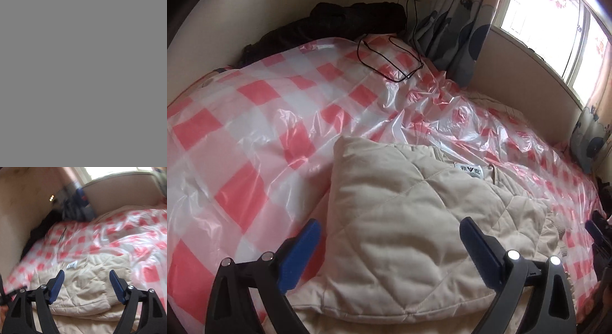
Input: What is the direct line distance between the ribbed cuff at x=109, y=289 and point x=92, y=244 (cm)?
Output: Roughly 32.3 centimeters
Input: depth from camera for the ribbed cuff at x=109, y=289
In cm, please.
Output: Roughly 16.0 centimeters
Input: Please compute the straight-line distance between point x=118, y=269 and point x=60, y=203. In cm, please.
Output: Roughly 84.7 centimeters
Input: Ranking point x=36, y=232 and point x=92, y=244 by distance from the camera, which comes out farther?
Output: Point x=36, y=232
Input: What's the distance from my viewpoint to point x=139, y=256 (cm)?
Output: Roughly 23.5 centimeters
